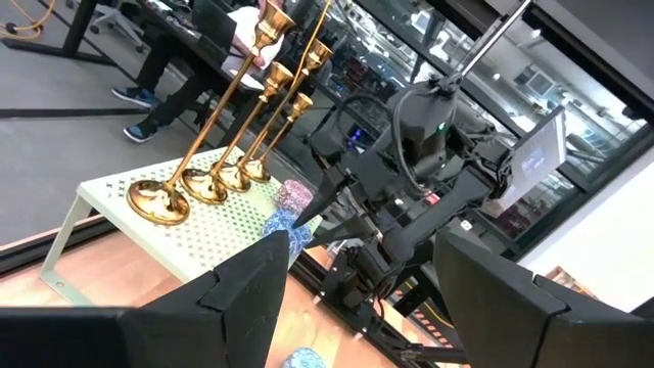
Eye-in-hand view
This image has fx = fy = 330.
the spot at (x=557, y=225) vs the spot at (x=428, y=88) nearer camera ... The spot at (x=428, y=88)
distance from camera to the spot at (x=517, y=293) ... 0.07 meters
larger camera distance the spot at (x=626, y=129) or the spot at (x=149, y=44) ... The spot at (x=149, y=44)
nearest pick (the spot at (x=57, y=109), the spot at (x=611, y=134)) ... The spot at (x=57, y=109)
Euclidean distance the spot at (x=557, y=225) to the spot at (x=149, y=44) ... 4.56 meters
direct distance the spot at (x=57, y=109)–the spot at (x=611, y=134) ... 4.38 meters
